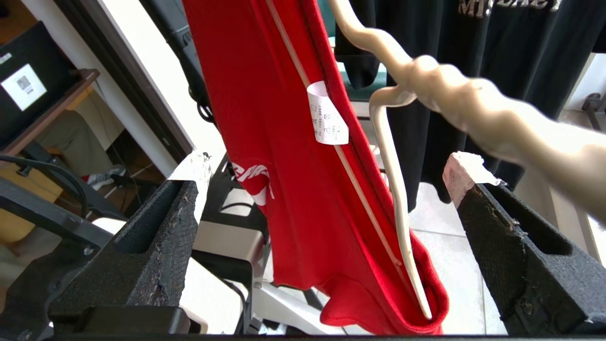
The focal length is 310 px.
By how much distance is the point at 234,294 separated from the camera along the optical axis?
1.372 ft

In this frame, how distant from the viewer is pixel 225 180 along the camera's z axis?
0.61 m

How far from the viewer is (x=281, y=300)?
91.7 centimetres

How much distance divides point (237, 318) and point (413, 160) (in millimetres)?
434

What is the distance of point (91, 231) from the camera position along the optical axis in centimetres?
24.4

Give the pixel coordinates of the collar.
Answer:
(437, 287)

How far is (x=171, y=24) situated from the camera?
1.565ft

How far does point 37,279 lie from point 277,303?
2.504 ft

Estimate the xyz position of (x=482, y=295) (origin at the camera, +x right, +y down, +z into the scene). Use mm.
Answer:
(632, 425, 1076)

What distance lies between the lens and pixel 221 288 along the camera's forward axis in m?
0.39

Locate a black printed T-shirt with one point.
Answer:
(473, 57)

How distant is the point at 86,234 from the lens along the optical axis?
0.788ft

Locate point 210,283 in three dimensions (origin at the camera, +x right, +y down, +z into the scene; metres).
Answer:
(-0.113, 0.132, 0.371)

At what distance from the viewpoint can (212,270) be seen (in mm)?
473
